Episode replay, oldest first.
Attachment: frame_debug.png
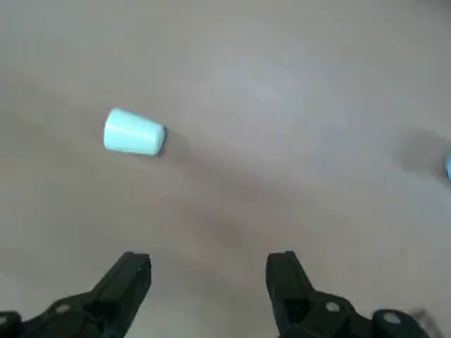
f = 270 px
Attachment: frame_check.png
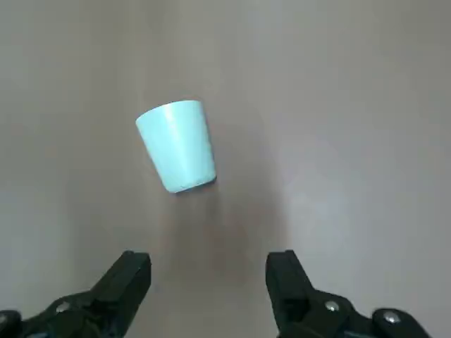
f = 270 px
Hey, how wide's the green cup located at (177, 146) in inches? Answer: Approximately 2.6 inches
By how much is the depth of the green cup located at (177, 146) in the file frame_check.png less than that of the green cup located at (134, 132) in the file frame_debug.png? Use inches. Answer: 7.2 inches
